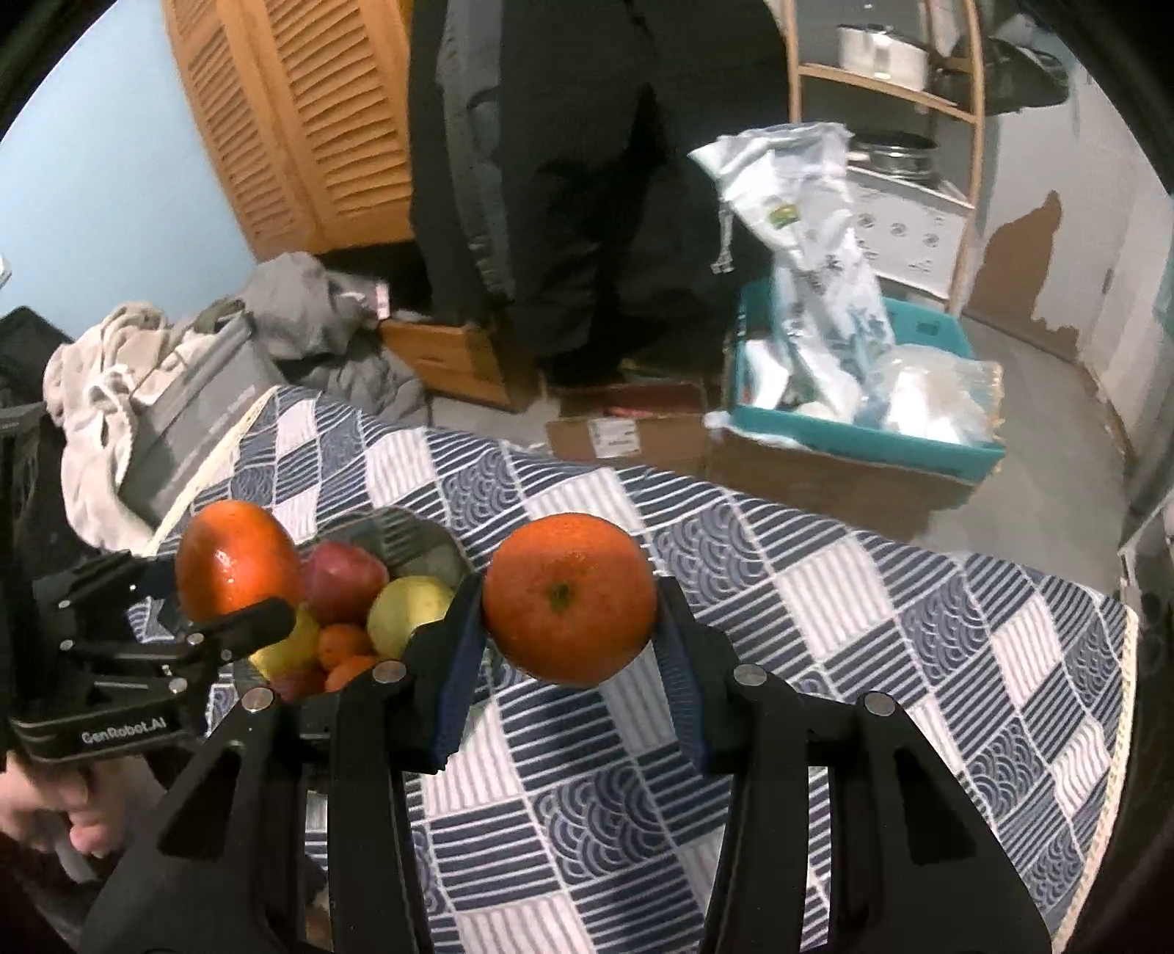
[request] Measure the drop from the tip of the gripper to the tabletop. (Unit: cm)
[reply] The tips are 17.8 centimeters up.
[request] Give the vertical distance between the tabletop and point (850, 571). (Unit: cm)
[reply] It's 1.8 centimeters up.
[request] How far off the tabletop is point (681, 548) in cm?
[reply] It's 0.0 centimeters up.
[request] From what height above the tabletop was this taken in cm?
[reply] It's 30.5 centimeters up.
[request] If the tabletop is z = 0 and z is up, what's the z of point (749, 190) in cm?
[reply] It's 16.2 centimeters up.
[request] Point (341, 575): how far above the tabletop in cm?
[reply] It's 2.0 centimeters up.
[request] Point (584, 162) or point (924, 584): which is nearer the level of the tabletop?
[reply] It's point (924, 584).
